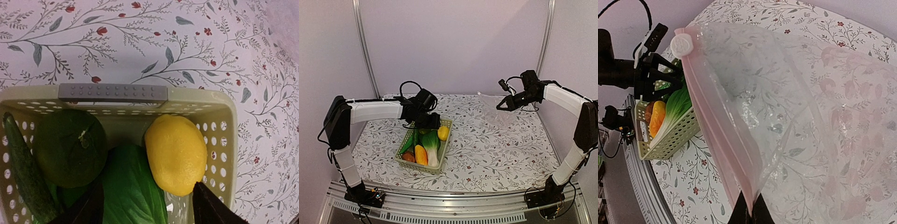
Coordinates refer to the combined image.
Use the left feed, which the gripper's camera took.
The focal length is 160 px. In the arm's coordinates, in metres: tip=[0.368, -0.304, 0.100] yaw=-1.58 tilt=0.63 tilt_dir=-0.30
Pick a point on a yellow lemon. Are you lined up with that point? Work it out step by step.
Yellow lemon: pixel (175, 159)
Where the gripper would land, going straight down: (137, 172)
Error right in the picture ≈ 0.029 m
Error up in the picture ≈ 0.015 m
Picture right, in the arm's axes = (cos(yaw), sin(yaw)) = (cos(-1.58), sin(-1.58)) = (-0.009, -1.000)
Picture up, in the arm's axes = (-sin(yaw), cos(yaw)) = (1.000, -0.009)
Move = error right * picture right + error up * picture up = 0.029 * (-0.009, -1.000) + 0.015 * (1.000, -0.009) = (0.015, -0.029) m
Goal = tip + move = (0.368, -0.304) + (0.015, -0.029) = (0.383, -0.333) m
Length of the move = sqrt(0.015^2 + (-0.029)^2) = 0.033 m
Lined up (within 0.02 m)? 0.033 >= 0.02, so no
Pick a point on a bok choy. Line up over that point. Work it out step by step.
Bok choy: pixel (133, 191)
Where the gripper would land, going straight down: (137, 172)
Error right in the picture ≈ -0.005 m
Error up in the picture ≈ -0.018 m
Picture right, in the arm's axes = (cos(yaw), sin(yaw)) = (cos(-1.58), sin(-1.58)) = (-0.009, -1.000)
Picture up, in the arm's axes = (-sin(yaw), cos(yaw)) = (1.000, -0.009)
Move = error right * picture right + error up * picture up = -0.005 * (-0.009, -1.000) + (-0.018) * (1.000, -0.009) = (-0.018, 0.005) m
Goal = tip + move = (0.368, -0.304) + (-0.018, 0.005) = (0.350, -0.299) m
Length of the move = sqrt((-0.018)^2 + 0.005^2) = 0.019 m
Lined up before the move (within 0.02 m)? 0.019 < 0.02, so yes
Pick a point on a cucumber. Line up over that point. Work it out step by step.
Cucumber: pixel (23, 172)
Where the gripper would land, going straight down: (137, 172)
Error right in the picture ≈ -0.096 m
Error up in the picture ≈ 0.002 m
Picture right, in the arm's axes = (cos(yaw), sin(yaw)) = (cos(-1.58), sin(-1.58)) = (-0.009, -1.000)
Picture up, in the arm's axes = (-sin(yaw), cos(yaw)) = (1.000, -0.009)
Move = error right * picture right + error up * picture up = -0.096 * (-0.009, -1.000) + 0.002 * (1.000, -0.009) = (0.003, 0.096) m
Goal = tip + move = (0.368, -0.304) + (0.003, 0.096) = (0.371, -0.208) m
Length of the move = sqrt(0.003^2 + 0.096^2) = 0.096 m
Lined up before the move (within 0.02 m)? 0.096 >= 0.02, so no
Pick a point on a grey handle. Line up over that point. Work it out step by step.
Grey handle: pixel (112, 92)
Where the gripper would land, going straight down: (137, 172)
Error right in the picture ≈ -0.024 m
Error up in the picture ≈ 0.065 m
Picture right, in the arm's axes = (cos(yaw), sin(yaw)) = (cos(-1.58), sin(-1.58)) = (-0.009, -1.000)
Picture up, in the arm's axes = (-sin(yaw), cos(yaw)) = (1.000, -0.009)
Move = error right * picture right + error up * picture up = -0.024 * (-0.009, -1.000) + 0.065 * (1.000, -0.009) = (0.065, 0.023) m
Goal = tip + move = (0.368, -0.304) + (0.065, 0.023) = (0.433, -0.281) m
Length of the move = sqrt(0.065^2 + 0.023^2) = 0.069 m
Lined up before the move (within 0.02 m)? 0.069 >= 0.02, so no
